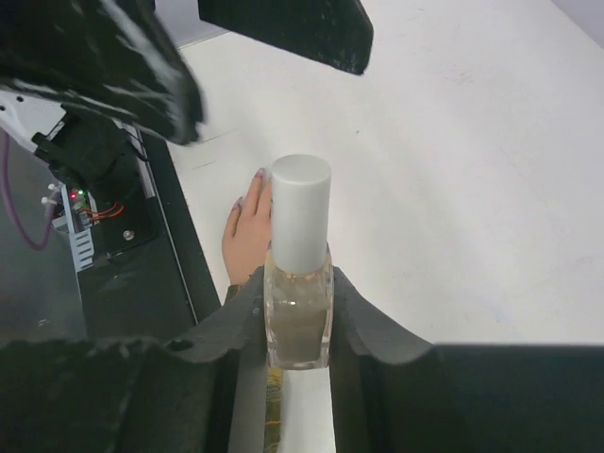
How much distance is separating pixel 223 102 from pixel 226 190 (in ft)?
0.536

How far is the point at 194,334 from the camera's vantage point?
8.2 centimetres

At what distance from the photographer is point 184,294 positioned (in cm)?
46.8

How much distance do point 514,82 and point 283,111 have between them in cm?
36.6

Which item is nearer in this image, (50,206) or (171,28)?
(50,206)

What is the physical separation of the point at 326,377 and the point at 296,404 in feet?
0.143

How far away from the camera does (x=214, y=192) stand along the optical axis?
0.526m

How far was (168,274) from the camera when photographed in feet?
1.570

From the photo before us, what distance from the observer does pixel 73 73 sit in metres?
0.089

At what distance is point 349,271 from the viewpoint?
1.542 ft

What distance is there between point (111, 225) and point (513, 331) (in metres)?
0.532

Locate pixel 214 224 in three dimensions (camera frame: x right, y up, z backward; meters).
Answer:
(-0.122, 0.010, -0.507)

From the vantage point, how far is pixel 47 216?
0.518m

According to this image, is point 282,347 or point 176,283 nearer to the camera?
point 282,347

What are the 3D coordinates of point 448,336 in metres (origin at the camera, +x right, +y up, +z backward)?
(0.172, -0.124, -0.432)

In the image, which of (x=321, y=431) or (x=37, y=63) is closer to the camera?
(x=37, y=63)

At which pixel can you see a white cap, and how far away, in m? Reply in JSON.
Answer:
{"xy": [300, 212], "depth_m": 0.099}

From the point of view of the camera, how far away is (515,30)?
0.614 meters

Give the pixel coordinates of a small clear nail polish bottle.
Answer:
(298, 316)
